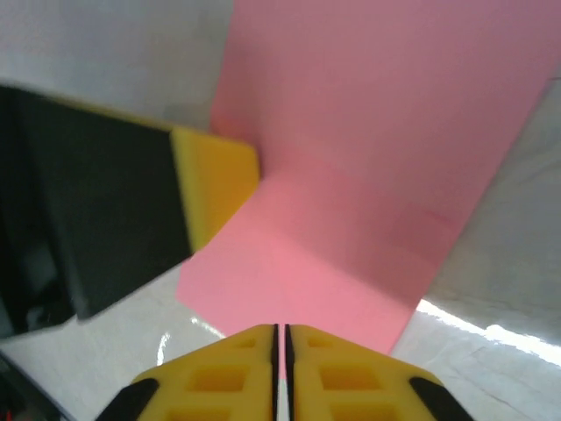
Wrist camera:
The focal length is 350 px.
In the direction the gripper is pointing, how far off is the pink sheet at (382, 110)? (in m) Leave out the unit. -> 0.035
The pink sheet: how far above or below the gripper axis, as the wrist camera sees it? (in m) -> 0.055 up
For alignment with the pink sheet, would you move the gripper left or right? -> right
